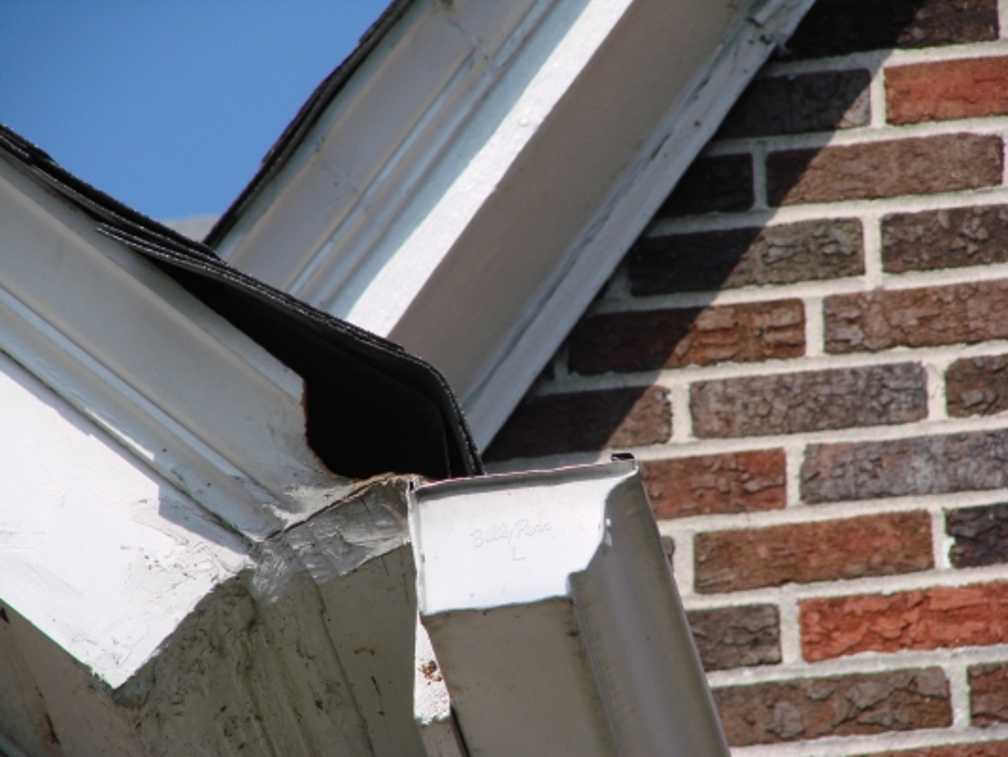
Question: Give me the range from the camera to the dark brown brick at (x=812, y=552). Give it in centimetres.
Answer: The dark brown brick at (x=812, y=552) sits about 142.3cm away.

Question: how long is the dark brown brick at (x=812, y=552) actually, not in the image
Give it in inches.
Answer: Around 7.6in, longest side.

